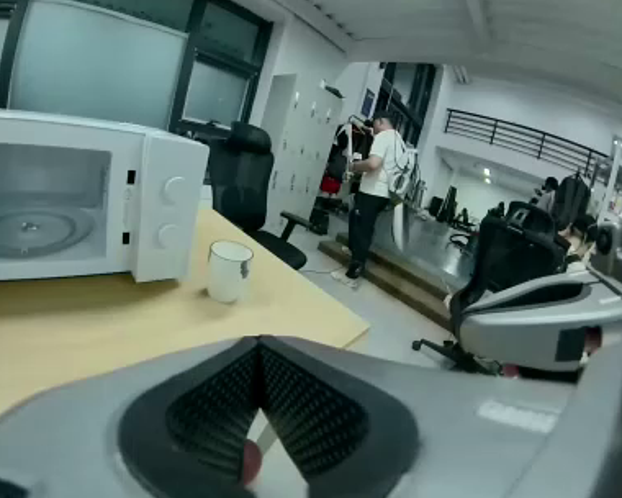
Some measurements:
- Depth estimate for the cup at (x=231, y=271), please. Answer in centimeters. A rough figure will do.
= 38
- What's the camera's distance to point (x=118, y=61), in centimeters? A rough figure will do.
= 127
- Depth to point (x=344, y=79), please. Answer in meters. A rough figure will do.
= 2.88
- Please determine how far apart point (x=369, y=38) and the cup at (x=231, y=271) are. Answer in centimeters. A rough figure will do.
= 345
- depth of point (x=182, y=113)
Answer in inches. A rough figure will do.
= 75
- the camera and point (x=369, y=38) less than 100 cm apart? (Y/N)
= N.
